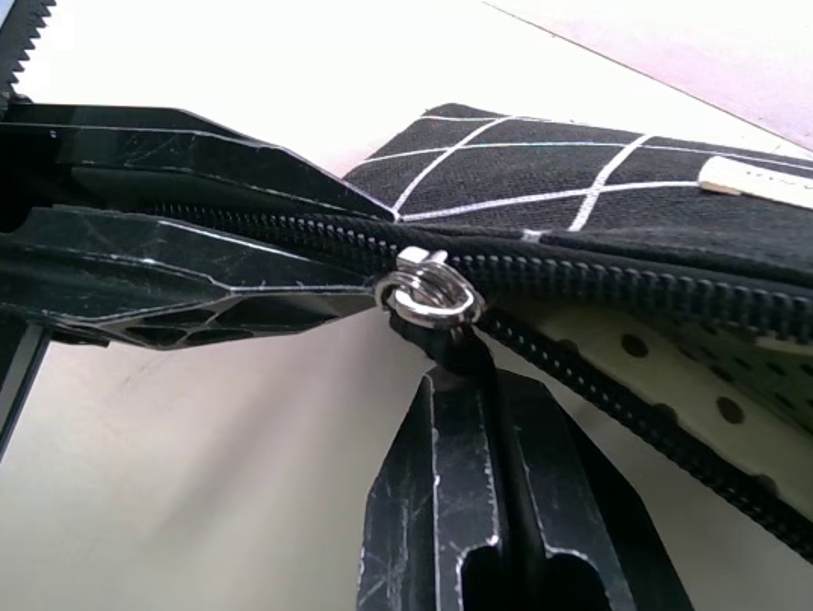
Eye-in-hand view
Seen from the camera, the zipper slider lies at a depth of 0.07 m.
